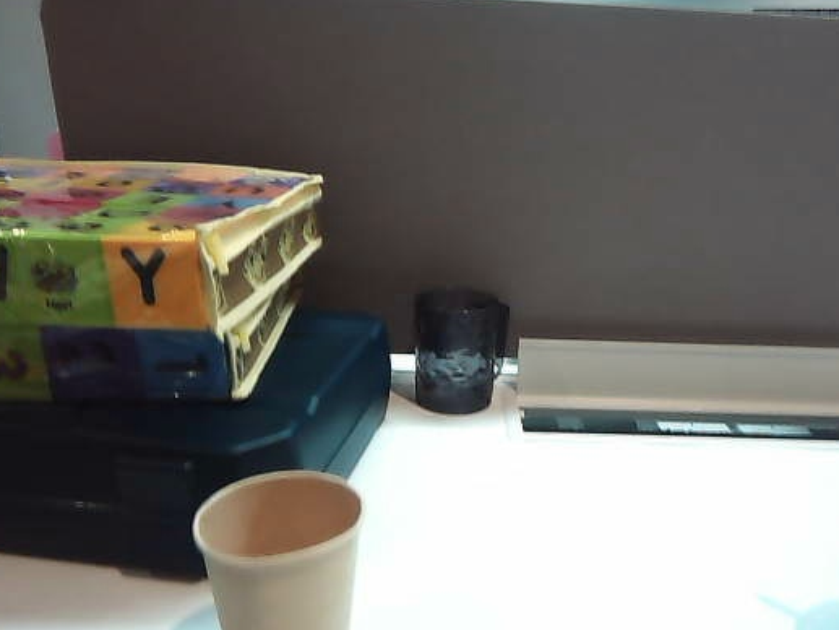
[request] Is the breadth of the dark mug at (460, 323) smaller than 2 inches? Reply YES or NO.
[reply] NO.
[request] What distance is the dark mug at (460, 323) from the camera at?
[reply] 25.3 inches.
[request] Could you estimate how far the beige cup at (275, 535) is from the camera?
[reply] 14.7 inches.
